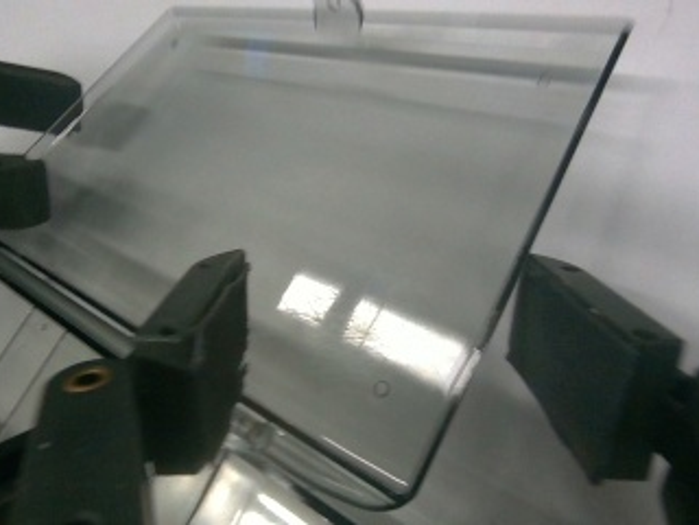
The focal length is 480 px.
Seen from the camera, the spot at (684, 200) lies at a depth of 12.6 cm.
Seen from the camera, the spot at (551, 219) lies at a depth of 13.6 cm.
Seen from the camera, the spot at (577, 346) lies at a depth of 7.5 cm.
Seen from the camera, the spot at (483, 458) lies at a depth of 11.6 cm.
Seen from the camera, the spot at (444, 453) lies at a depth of 11.9 cm.
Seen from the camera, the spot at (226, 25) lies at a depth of 23.5 cm.
